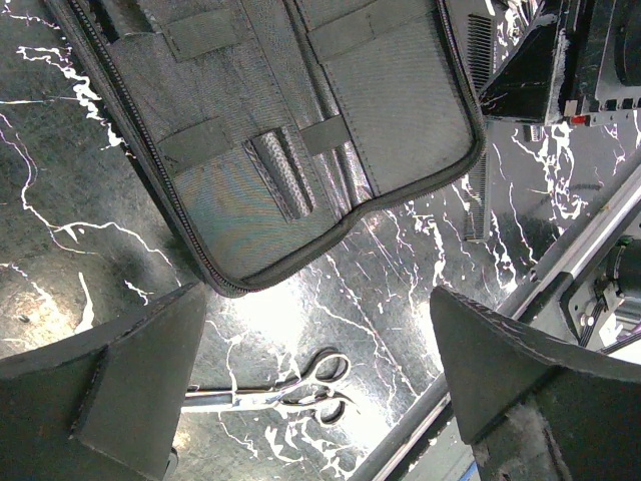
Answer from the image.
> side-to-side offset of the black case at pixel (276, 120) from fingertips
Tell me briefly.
Maybe 26 millimeters left.
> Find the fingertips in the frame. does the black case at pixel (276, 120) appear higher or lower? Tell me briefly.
In the frame, the black case at pixel (276, 120) appears higher than the fingertips.
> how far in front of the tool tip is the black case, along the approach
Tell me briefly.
Roughly 123 millimeters.
